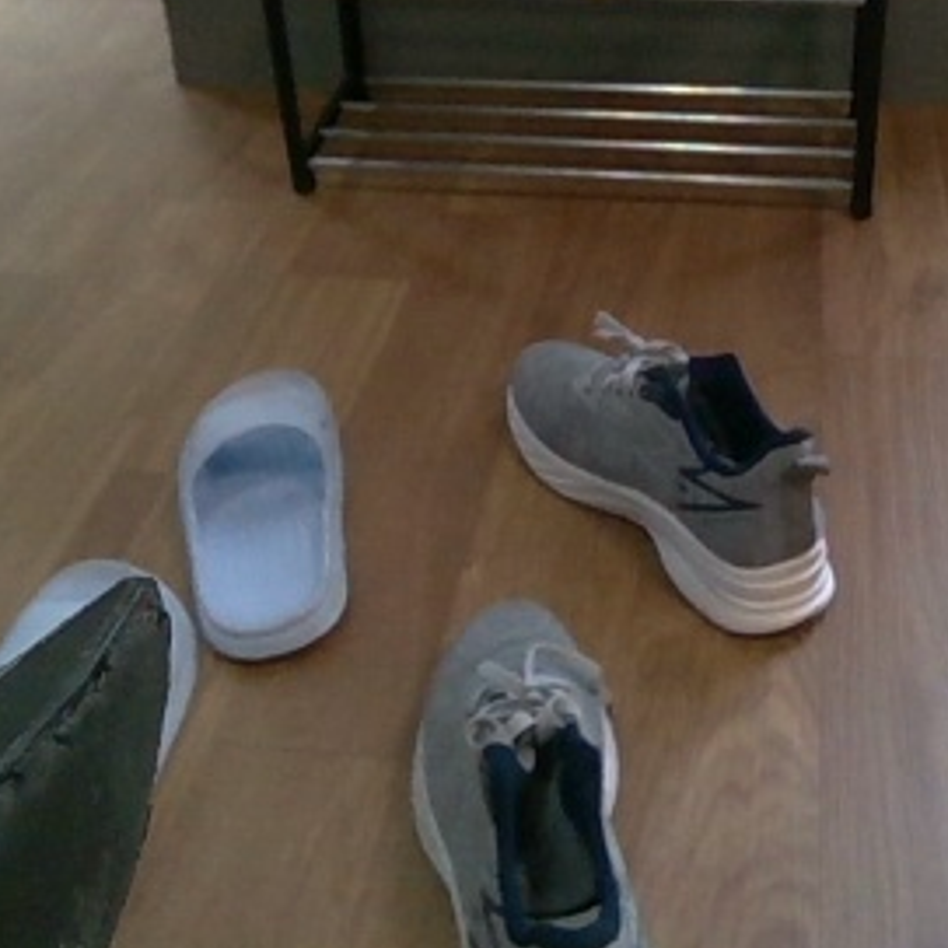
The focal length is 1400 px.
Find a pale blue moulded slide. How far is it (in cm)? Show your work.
Pixel: (264, 474)
Endpoints: (184, 518), (341, 513)
Size in pixels = sqrt((341 - 184)**2 + (518 - 513)**2) = 157 px
Real size ~ 9.7 cm
Distance from the camera = focal length * real size / size in pixels = 1400 * 9.7 / 157 = 86.5 cm
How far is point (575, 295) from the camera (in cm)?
109.6
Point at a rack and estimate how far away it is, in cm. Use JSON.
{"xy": [739, 141], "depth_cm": 130.2}
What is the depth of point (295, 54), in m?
1.376
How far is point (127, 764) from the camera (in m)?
0.091
